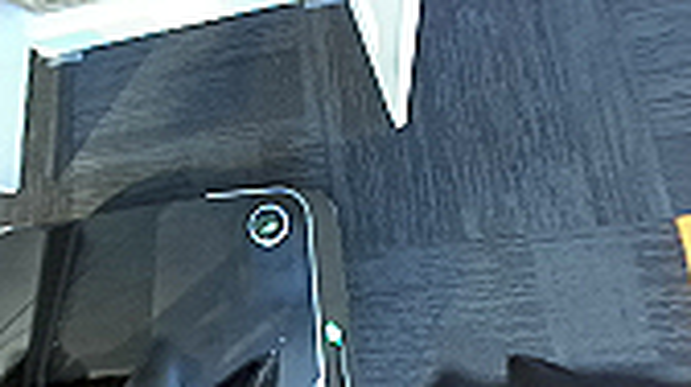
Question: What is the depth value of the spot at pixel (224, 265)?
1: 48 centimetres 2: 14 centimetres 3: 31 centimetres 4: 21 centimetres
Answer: 1: 48 centimetres

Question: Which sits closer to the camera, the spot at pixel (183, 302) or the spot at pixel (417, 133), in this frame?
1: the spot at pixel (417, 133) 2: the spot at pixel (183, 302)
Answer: 2: the spot at pixel (183, 302)

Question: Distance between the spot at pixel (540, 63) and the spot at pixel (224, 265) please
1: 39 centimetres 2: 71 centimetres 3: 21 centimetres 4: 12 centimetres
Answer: 2: 71 centimetres

